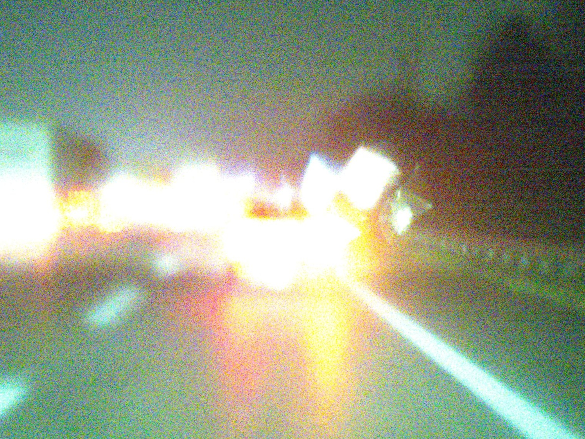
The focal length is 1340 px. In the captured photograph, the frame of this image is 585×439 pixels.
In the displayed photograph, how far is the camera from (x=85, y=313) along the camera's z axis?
1699 centimetres

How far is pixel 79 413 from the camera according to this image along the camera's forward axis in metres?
9.51

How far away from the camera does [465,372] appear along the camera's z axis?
39.8 feet

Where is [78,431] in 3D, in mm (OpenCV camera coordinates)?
(-1388, 1364, 8661)

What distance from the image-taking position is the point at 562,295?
2145 centimetres

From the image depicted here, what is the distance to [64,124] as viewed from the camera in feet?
140

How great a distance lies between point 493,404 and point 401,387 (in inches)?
35.1

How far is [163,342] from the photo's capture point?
46.2 feet

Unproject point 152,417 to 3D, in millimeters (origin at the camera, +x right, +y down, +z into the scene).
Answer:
(-997, 1398, 9512)

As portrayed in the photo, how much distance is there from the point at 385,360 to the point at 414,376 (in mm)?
977

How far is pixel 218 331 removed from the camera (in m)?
15.0

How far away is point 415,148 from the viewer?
217ft

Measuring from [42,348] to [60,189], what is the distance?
29902 mm

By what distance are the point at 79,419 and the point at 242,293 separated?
10579mm

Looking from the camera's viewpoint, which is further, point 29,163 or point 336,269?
point 29,163

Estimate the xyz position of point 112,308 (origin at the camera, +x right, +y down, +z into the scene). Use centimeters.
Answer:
(-242, 119, 1804)

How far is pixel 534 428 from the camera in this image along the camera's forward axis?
905cm

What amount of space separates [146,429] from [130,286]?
13598 millimetres

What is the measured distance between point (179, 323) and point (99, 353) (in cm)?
272

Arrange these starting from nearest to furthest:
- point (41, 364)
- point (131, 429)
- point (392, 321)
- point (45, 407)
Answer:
point (131, 429) < point (45, 407) < point (41, 364) < point (392, 321)

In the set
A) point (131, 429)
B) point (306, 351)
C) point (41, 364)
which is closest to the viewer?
point (131, 429)

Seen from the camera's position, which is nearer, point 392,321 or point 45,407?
point 45,407

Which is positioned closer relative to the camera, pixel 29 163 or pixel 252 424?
pixel 252 424
